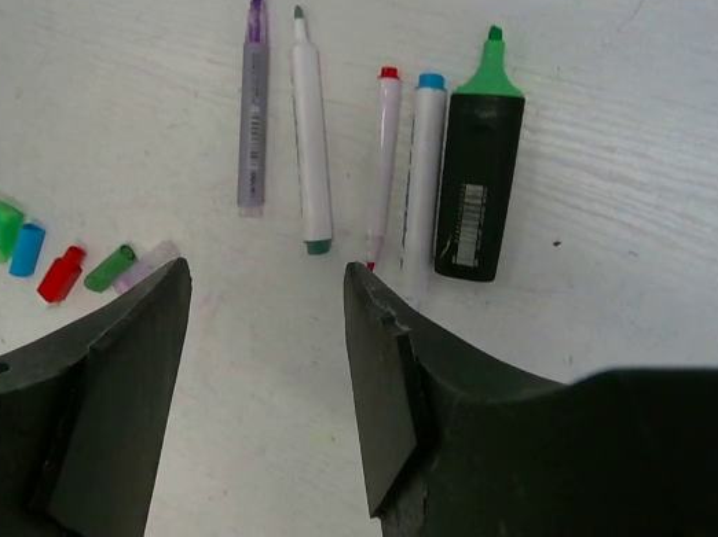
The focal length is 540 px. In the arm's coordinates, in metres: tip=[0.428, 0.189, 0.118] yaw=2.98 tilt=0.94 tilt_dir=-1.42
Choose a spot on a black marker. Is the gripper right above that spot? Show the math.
Black marker: pixel (484, 121)
Spot straight below the gripper: (360, 251)
Gap right in the picture ≈ 0.053 m
Gap up in the picture ≈ 0.053 m
Picture right, in the arm's axes = (cos(yaw), sin(yaw)) = (cos(2.98), sin(2.98)) = (-0.987, 0.161)
Picture up, in the arm's axes = (-sin(yaw), cos(yaw)) = (-0.161, -0.987)
Move = gap right * picture right + gap up * picture up = 0.053 * (-0.987, 0.161) + 0.053 * (-0.161, -0.987) = (-0.061, -0.044) m
Goal = tip + move = (0.428, 0.189) + (-0.061, -0.044) = (0.367, 0.145) m
Distance to move = sqrt((-0.061)^2 + (-0.044)^2) = 0.075 m
Lined up (within 0.02 m)? 0.075 >= 0.02, so no
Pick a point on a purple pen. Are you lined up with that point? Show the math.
Purple pen: pixel (255, 69)
Spot straight below the gripper: (360, 251)
Gap right in the picture ≈ -0.047 m
Gap up in the picture ≈ 0.084 m
Picture right, in the arm's axes = (cos(yaw), sin(yaw)) = (cos(2.98), sin(2.98)) = (-0.987, 0.161)
Picture up, in the arm's axes = (-sin(yaw), cos(yaw)) = (-0.161, -0.987)
Move = gap right * picture right + gap up * picture up = -0.047 * (-0.987, 0.161) + 0.084 * (-0.161, -0.987) = (0.033, -0.090) m
Goal = tip + move = (0.428, 0.189) + (0.033, -0.090) = (0.461, 0.099) m
Distance to move = sqrt(0.033^2 + (-0.090)^2) = 0.096 m
Lined up (within 0.02 m)? 0.096 >= 0.02, so no
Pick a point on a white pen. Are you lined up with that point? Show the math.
White pen: pixel (389, 80)
Spot straight below the gripper: (360, 251)
Gap right in the picture ≈ 0.014 m
Gap up in the picture ≈ 0.073 m
Picture right, in the arm's axes = (cos(yaw), sin(yaw)) = (cos(2.98), sin(2.98)) = (-0.987, 0.161)
Picture up, in the arm's axes = (-sin(yaw), cos(yaw)) = (-0.161, -0.987)
Move = gap right * picture right + gap up * picture up = 0.014 * (-0.987, 0.161) + 0.073 * (-0.161, -0.987) = (-0.026, -0.070) m
Goal = tip + move = (0.428, 0.189) + (-0.026, -0.070) = (0.402, 0.119) m
Distance to move = sqrt((-0.026)^2 + (-0.070)^2) = 0.075 m
Lined up (within 0.02 m)? 0.075 >= 0.02, so no
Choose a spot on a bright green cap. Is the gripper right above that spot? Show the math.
Bright green cap: pixel (2, 221)
Spot straight below the gripper: (360, 251)
Gap right in the picture ≈ -0.209 m
Gap up in the picture ≈ 0.010 m
Picture right, in the arm's axes = (cos(yaw), sin(yaw)) = (cos(2.98), sin(2.98)) = (-0.987, 0.161)
Picture up, in the arm's axes = (-sin(yaw), cos(yaw)) = (-0.161, -0.987)
Move = gap right * picture right + gap up * picture up = -0.209 * (-0.987, 0.161) + 0.010 * (-0.161, -0.987) = (0.205, -0.044) m
Goal = tip + move = (0.428, 0.189) + (0.205, -0.044) = (0.633, 0.145) m
Distance to move = sqrt(0.205^2 + (-0.044)^2) = 0.210 m
Lined up (within 0.02 m)? 0.210 >= 0.02, so no
